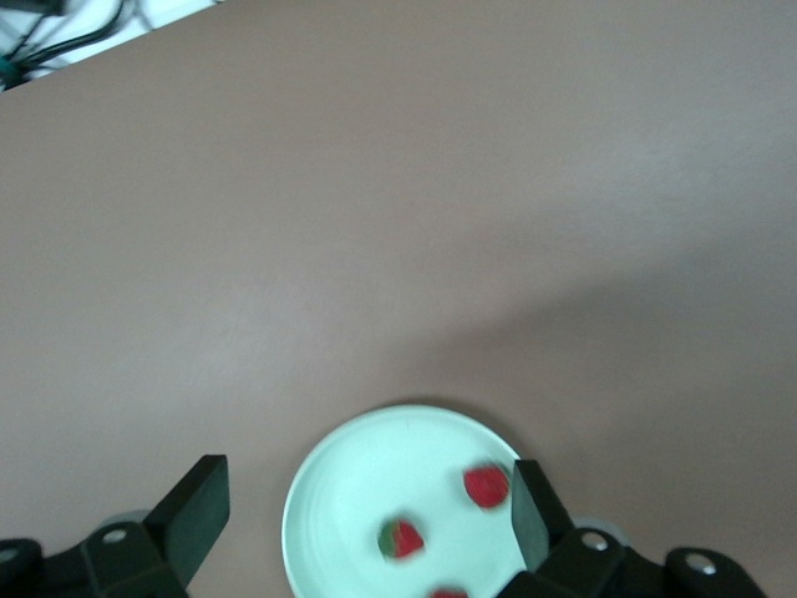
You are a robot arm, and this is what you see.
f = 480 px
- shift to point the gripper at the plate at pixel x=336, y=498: left: 4 cm, then down: 11 cm
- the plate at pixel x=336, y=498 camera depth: 38 cm
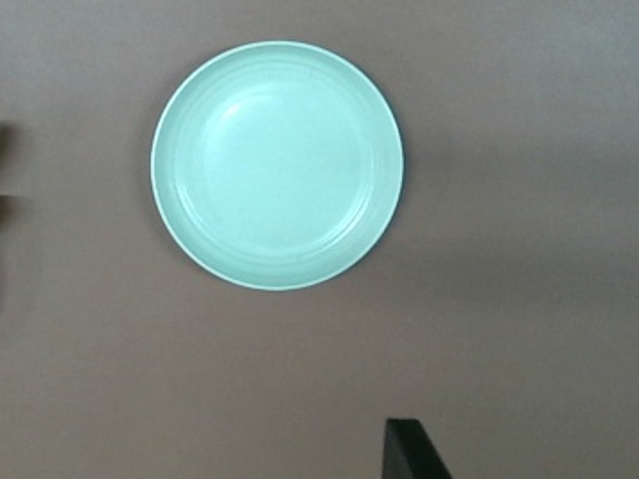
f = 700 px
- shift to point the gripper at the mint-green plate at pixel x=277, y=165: right: 5 cm, then up: 5 cm
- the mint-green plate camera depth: 57 cm
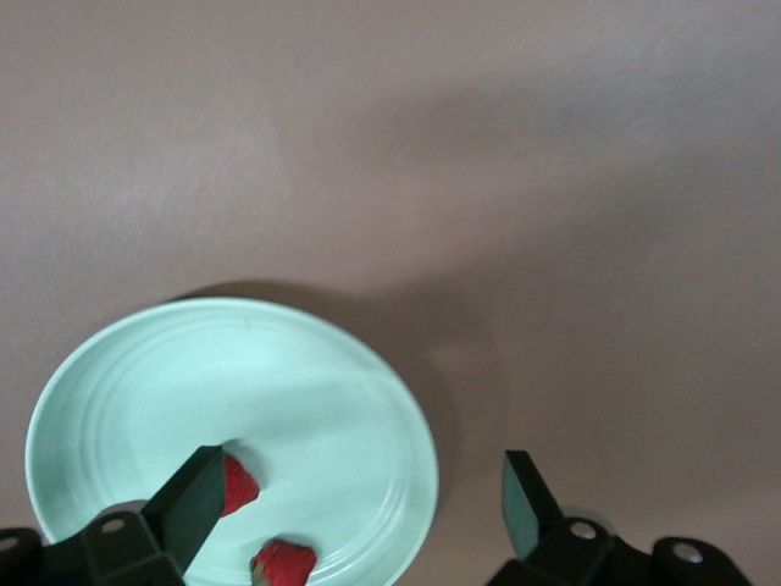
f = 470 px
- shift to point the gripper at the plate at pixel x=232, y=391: left: 7 cm, then up: 1 cm
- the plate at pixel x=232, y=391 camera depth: 24 cm
